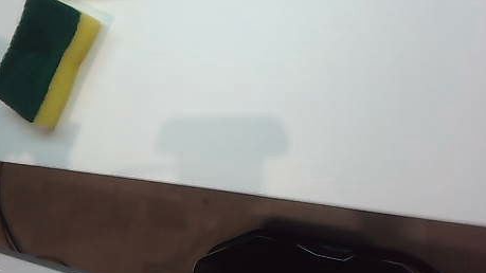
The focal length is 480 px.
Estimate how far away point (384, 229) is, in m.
0.973
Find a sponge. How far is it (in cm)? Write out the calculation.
Pixel: (54, 37)
Opposite edges: (17, 112), (66, 5)
Size in the image = sqrt((66 - 17)**2 + (112 - 5)**2) = 118 px
Physical size ~ 10.1 cm
Distance = focal length * physical size / size in the image = 480 * 10.1 / 118 = 41.1 cm
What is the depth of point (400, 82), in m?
0.278
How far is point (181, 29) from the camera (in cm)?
37.0
